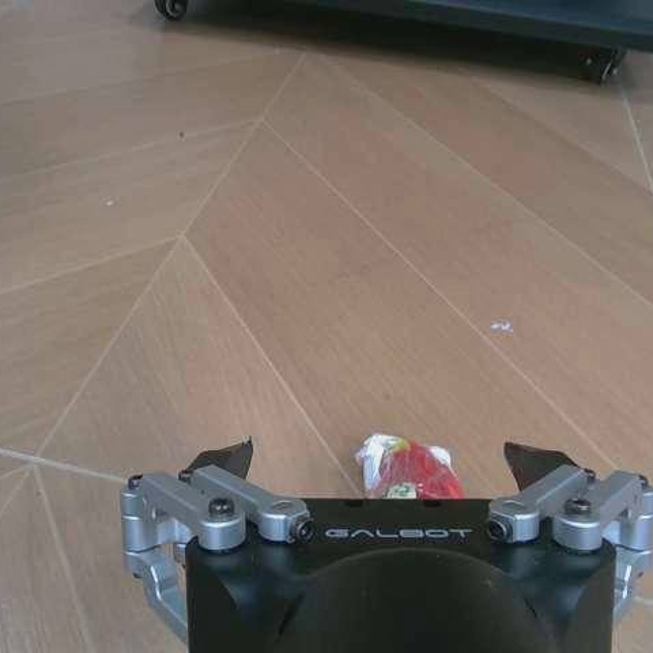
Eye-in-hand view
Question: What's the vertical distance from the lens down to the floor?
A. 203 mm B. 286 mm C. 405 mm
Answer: B

